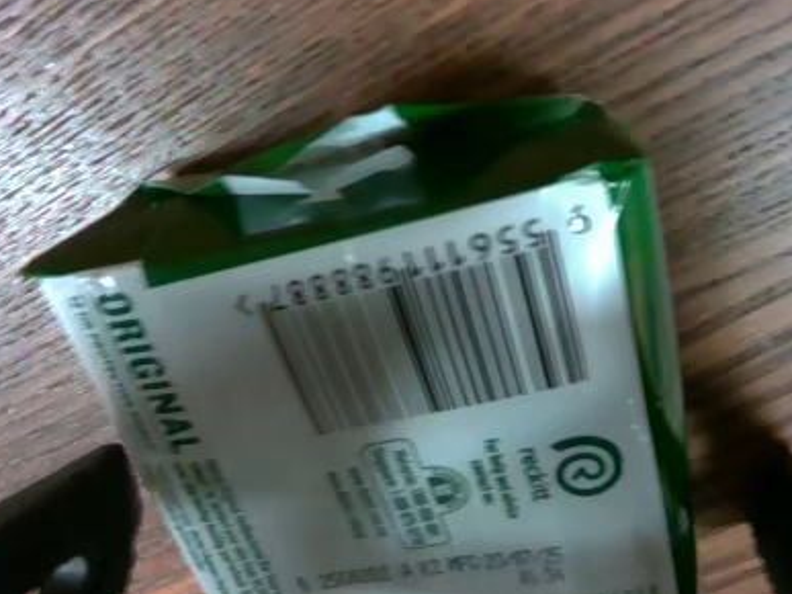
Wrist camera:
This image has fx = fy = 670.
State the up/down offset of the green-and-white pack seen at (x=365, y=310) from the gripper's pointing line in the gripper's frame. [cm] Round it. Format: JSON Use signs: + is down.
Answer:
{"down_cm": -4}
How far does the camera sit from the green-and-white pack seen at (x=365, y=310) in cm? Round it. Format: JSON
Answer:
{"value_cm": 6}
